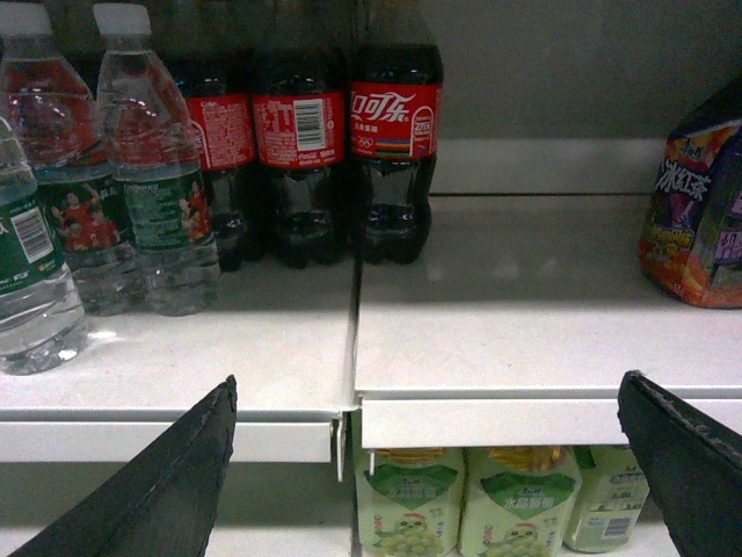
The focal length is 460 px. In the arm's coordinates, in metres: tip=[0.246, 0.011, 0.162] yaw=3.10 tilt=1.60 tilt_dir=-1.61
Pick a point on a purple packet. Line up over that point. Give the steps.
Purple packet: at (696, 209)
Where the gripper would land: below the picture
Gap right in the picture: about 0.233 m
Gap up in the picture: about 0.267 m
Picture right, in the arm's axes = (cos(yaw), sin(yaw)) = (cos(3.10), sin(3.10)) = (-0.999, 0.042)
Picture up, in the arm's axes = (-sin(yaw), cos(yaw)) = (-0.042, -0.999)
Move = gap right * picture right + gap up * picture up = 0.233 * (-0.999, 0.042) + 0.267 * (-0.042, -0.999) = (-0.244, -0.257) m
New position = tip + move = (0.246, 0.011) + (-0.244, -0.257) = (0.002, -0.246) m
Length of the move = sqrt((-0.244)^2 + (-0.257)^2) = 0.354 m
Lined up to begin with (within 0.02 m)? 0.354 >= 0.02, so no
